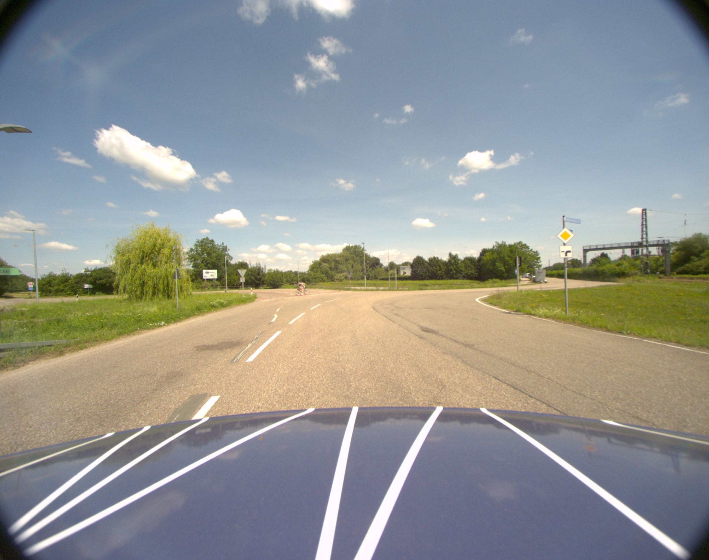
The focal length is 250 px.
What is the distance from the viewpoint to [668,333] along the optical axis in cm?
592

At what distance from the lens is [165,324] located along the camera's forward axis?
36.0ft

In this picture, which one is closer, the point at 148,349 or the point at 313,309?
the point at 148,349

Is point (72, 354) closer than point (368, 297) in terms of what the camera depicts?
Yes

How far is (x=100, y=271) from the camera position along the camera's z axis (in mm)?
59215

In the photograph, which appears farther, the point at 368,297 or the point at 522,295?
the point at 368,297

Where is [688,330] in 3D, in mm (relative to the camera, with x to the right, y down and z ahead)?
(9073, 1299, 6800)

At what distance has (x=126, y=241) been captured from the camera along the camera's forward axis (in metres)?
28.3

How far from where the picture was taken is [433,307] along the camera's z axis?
12.2 m

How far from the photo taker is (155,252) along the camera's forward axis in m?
28.3

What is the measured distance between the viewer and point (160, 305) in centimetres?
1622

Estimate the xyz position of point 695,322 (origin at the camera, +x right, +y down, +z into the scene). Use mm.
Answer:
(10843, 1276, 7954)

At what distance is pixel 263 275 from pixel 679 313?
191 feet

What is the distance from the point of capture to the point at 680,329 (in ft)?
22.3

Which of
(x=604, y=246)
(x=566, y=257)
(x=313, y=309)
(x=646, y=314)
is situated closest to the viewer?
(x=566, y=257)

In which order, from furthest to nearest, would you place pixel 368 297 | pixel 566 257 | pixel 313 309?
pixel 368 297, pixel 313 309, pixel 566 257

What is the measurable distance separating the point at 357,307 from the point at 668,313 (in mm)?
12711

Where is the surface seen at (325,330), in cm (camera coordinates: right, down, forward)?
(-103, 160, 834)

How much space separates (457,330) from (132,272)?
34.3 meters

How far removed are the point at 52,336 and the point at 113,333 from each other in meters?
1.42

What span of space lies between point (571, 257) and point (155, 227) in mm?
36415

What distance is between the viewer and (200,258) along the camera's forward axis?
6891 centimetres

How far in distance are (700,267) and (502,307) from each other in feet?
284
